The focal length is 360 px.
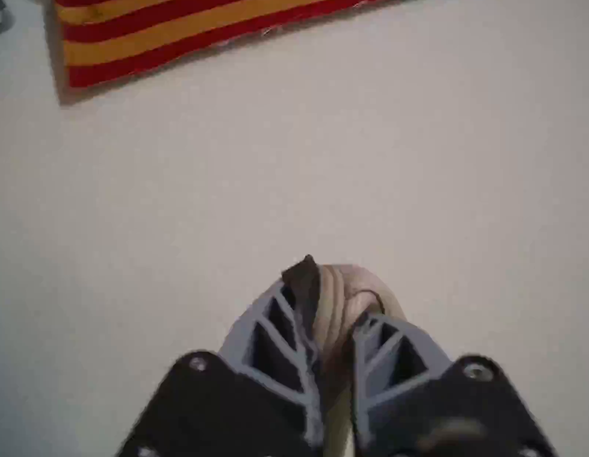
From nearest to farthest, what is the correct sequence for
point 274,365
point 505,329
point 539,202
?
point 274,365
point 505,329
point 539,202

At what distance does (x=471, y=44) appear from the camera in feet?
1.605

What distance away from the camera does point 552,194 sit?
0.383 meters

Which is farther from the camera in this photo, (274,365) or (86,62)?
(86,62)

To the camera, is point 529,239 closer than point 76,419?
No

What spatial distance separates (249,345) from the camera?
9.4 cm

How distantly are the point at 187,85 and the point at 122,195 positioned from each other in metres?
0.161

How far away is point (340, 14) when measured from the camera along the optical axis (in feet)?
1.645

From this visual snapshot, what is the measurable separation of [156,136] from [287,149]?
14.7 cm

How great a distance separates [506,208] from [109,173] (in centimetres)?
43.4

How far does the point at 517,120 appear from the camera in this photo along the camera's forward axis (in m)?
0.429

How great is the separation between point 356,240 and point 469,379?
282mm

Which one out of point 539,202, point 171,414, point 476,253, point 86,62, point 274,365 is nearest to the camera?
point 171,414

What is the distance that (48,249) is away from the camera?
0.342m

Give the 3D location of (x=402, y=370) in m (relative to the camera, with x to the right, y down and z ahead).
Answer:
(0.028, 0.038, 0.092)

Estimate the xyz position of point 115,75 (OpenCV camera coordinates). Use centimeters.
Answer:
(-22.0, -18.3, 41.9)

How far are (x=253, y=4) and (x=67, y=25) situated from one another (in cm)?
26.2

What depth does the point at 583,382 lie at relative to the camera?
11.70 inches

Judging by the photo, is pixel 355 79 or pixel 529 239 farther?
pixel 355 79

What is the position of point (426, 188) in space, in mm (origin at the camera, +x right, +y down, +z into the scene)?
(145, -43, 382)

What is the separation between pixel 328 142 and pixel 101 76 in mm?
287

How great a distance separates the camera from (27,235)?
34.7 centimetres

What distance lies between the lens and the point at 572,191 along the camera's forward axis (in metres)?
0.386
